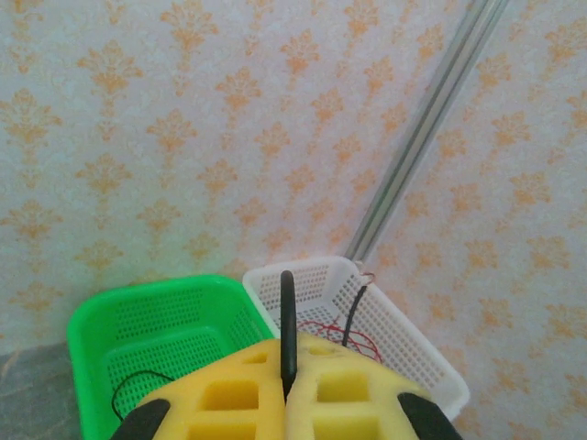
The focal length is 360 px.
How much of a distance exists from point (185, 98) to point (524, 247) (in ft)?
1.669

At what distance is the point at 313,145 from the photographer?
55.3cm

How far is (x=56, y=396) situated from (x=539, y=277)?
68.1 cm

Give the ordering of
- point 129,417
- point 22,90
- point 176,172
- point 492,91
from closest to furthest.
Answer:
point 129,417 → point 22,90 → point 176,172 → point 492,91

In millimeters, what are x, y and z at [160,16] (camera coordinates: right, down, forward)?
(-127, -202, 353)

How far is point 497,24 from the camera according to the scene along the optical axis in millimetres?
530

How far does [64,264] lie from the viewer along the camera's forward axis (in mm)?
464

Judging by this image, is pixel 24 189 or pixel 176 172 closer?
pixel 24 189

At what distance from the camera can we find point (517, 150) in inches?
20.58

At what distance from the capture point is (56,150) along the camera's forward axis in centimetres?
38.0

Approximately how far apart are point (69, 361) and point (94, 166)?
11.75 inches

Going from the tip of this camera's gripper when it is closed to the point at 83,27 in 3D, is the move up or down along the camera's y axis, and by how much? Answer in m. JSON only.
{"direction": "up", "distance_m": 0.213}

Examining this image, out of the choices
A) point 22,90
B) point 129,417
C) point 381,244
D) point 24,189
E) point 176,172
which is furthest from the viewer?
point 381,244

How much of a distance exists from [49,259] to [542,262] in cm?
66.2

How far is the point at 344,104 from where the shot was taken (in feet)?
1.751

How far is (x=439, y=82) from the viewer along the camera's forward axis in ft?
1.911

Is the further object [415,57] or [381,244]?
[381,244]

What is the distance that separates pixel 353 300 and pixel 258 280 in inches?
8.58

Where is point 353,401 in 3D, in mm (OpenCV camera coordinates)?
(13, 36, 72)

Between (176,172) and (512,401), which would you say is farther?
(512,401)

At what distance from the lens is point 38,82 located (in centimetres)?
33.7

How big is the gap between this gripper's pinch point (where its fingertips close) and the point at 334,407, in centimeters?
3.5

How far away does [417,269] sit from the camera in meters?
0.671

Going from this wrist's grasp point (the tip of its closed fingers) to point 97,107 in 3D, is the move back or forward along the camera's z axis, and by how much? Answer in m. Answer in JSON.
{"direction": "forward", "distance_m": 0.281}

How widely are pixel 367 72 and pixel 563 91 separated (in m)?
0.258

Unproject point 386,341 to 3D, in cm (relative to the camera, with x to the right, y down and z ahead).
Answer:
(18.3, 22.6, 67.4)

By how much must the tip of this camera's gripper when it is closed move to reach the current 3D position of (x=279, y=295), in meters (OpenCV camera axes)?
(-0.020, 0.109, 0.603)
